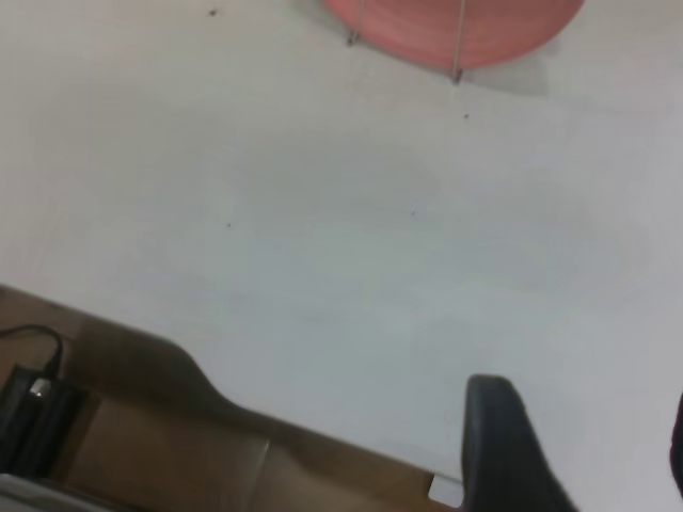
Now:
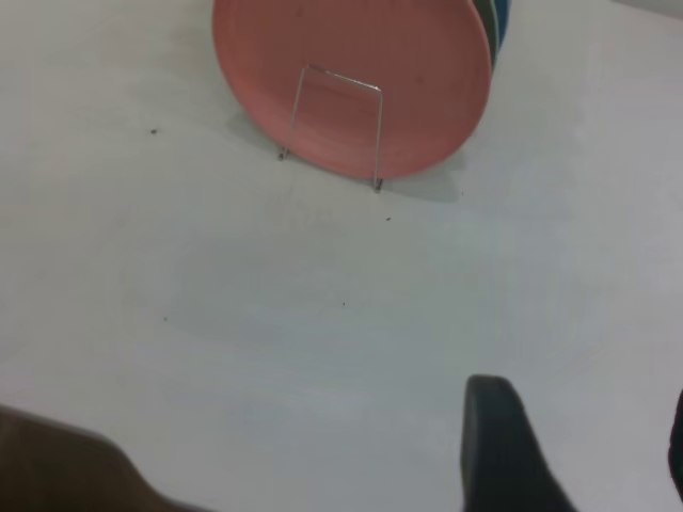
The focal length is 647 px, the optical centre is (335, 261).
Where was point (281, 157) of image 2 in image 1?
[350, 42]
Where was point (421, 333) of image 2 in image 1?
[495, 245]
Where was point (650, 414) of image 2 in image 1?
out of view
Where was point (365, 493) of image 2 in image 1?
[427, 408]
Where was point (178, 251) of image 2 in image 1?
[241, 151]
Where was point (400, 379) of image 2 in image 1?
[469, 294]
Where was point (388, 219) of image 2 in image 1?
[467, 115]
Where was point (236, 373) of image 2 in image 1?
[300, 283]
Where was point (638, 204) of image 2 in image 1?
out of view
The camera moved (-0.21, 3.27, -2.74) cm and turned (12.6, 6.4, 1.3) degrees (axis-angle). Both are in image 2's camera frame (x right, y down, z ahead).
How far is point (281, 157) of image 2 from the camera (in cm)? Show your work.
Same point in image 1: (350, 42)
Lens distortion: small
Corrected for the turn = (350, 42) rotated by (-12.6, -6.4, -1.3) degrees = (275, 192)
Shift in y = 192 - 157 = 35 px
Pixels from centre = 192 - 261 = -69 px
Depth = (focal length * move down - pixels from centre * move ahead) / shift = (647 * 3.27 - (-69) * (-2.74)) / 35 = (2115.69 - 189.06) / 35 = 1926.63 / 35 = 55.0 cm
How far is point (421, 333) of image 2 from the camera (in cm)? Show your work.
Same point in image 1: (495, 245)
Lens distortion: small
Corrected for the turn = (495, 245) rotated by (-12.6, -6.4, -1.3) degrees = (423, 385)
Shift in y = 385 - 333 = 52 px
Pixels from centre = 385 - 261 = 124 px
Depth = (focal length * move down - pixels from centre * move ahead) / shift = (647 * 3.27 - 124 * (-2.74)) / 52 = (2115.69 - (-339.76)) / 52 = 2455.45 / 52 = 47.2 cm
